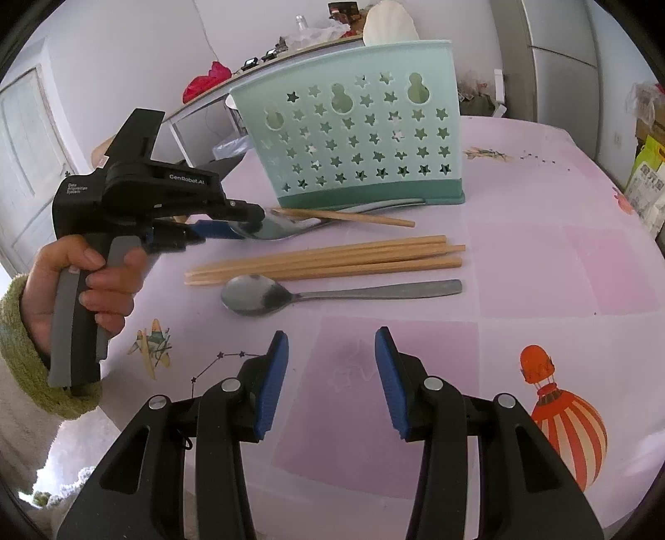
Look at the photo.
closer one (the spot at (467, 87), the pink tabletop near (540, 258)) = pink tabletop near (540, 258)
range the spot at (467, 87) to the spot at (192, 393) (meters) = 2.167
nearer the camera, the spot at (252, 245) or the green holder near (353, 133) = green holder near (353, 133)
the spot at (192, 393) distance from lens (meters) = 0.140
direct distance the pink tabletop near (540, 258)–the green holder near (353, 133) (meters) = 0.173
depth at the spot at (164, 392) (meters) = 0.144
far object the spot at (368, 445) vs the spot at (319, 69) = spot at (319, 69)
the spot at (346, 148) depth from viewpoint (meters) = 0.193
